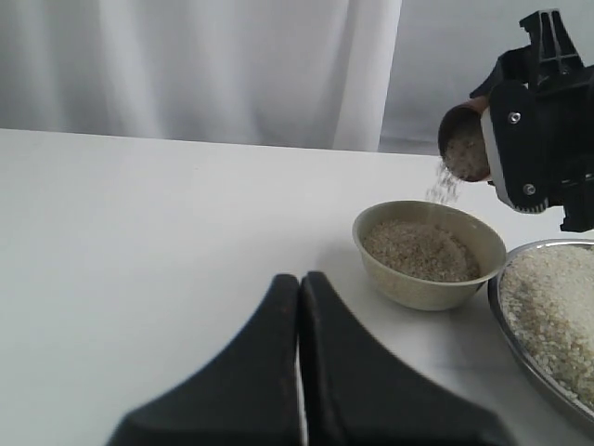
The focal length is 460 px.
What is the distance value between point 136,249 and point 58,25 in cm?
39.1

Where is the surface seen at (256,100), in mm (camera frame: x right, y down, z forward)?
(-59, -155, 700)

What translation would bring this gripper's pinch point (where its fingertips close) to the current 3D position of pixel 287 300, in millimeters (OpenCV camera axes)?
(-3, -10, -20)

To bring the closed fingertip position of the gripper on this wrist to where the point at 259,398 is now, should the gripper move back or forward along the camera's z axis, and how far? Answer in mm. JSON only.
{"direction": "back", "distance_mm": 58}

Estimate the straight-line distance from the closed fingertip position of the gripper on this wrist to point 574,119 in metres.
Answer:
0.203

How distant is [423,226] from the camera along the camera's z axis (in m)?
0.442

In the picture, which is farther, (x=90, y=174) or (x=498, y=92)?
(x=90, y=174)

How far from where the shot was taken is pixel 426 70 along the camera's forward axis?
0.674m

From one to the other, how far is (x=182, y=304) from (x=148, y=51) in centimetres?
42.5

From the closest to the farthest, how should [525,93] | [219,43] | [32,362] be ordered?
[525,93], [32,362], [219,43]

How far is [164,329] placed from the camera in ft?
1.197

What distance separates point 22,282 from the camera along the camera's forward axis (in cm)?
41.0

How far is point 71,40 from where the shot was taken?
0.655 m

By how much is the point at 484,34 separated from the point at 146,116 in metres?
0.510

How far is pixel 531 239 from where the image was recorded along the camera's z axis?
1.600ft

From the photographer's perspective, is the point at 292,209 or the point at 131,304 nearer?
the point at 131,304

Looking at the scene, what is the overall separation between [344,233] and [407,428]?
1.427 ft

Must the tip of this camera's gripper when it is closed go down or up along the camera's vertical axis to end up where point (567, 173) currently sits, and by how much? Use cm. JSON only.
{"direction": "up", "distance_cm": 4.8}

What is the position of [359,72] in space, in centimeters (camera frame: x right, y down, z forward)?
(9.1, -18.3, 64.8)

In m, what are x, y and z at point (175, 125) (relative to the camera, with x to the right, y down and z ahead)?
(-0.190, -0.122, 0.729)

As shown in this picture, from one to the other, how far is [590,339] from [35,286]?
1.434ft

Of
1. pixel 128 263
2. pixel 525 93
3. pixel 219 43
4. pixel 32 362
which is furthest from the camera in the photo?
pixel 219 43

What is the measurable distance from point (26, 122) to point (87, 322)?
1.629 ft

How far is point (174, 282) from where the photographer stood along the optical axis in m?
0.413

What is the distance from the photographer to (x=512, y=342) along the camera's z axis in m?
0.299

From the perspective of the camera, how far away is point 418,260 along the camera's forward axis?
0.405 metres

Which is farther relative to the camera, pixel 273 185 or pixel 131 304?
pixel 273 185
